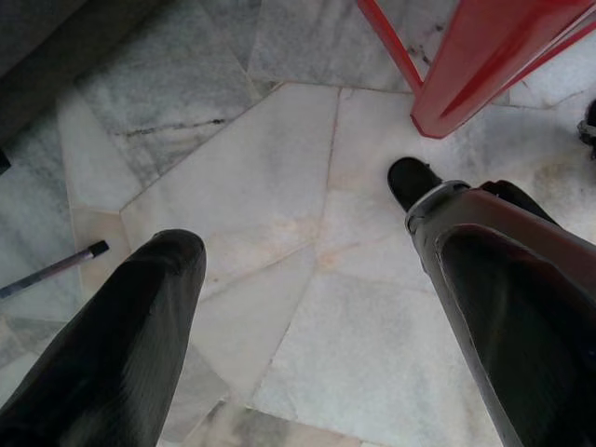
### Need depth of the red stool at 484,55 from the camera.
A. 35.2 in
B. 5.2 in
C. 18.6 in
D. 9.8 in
D

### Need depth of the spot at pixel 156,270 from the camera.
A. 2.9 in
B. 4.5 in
A

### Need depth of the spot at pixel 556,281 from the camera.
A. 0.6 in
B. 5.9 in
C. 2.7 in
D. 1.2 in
C

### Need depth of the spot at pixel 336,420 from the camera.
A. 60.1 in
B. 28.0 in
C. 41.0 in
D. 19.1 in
B

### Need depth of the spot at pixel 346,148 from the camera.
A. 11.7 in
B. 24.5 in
B

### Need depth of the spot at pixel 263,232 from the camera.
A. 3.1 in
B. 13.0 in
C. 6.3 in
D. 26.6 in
D

